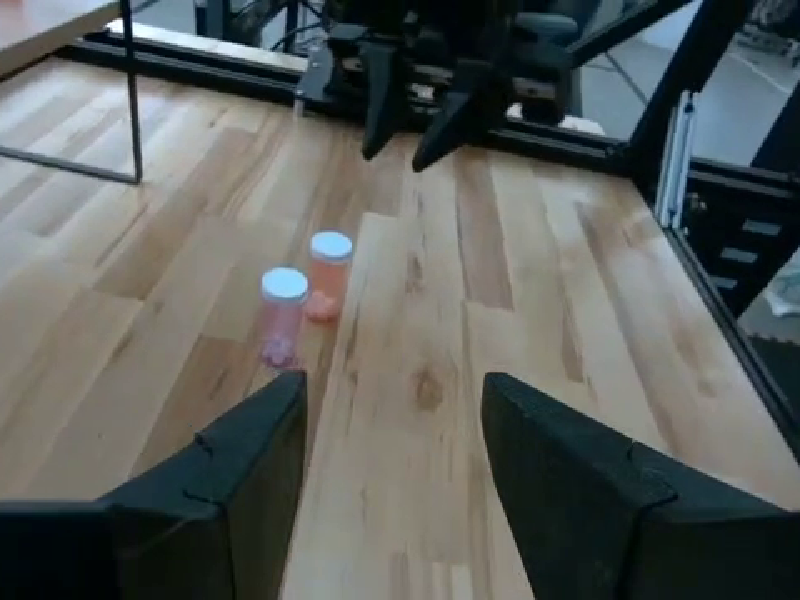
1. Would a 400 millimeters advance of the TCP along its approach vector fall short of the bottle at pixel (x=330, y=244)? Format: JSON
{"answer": false}
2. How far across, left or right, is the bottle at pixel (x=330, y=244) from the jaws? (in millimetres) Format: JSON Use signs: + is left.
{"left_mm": 26}
